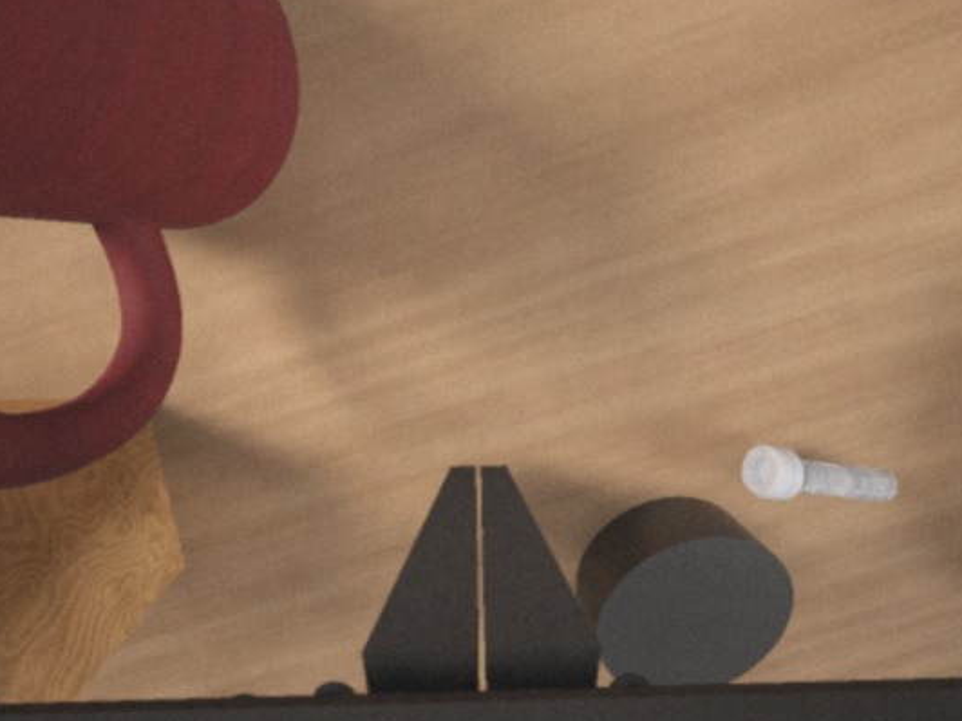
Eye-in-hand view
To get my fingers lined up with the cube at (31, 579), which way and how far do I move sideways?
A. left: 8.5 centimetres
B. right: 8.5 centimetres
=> A
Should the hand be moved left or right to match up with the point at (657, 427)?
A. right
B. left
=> A
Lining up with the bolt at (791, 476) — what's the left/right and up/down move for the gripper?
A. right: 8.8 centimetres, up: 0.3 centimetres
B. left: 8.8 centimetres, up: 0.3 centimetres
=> A
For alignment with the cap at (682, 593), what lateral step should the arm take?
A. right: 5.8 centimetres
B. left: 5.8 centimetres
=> A
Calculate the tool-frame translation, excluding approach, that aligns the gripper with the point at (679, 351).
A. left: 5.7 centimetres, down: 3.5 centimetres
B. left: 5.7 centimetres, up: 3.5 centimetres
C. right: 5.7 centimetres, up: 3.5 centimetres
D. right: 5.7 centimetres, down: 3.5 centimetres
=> C
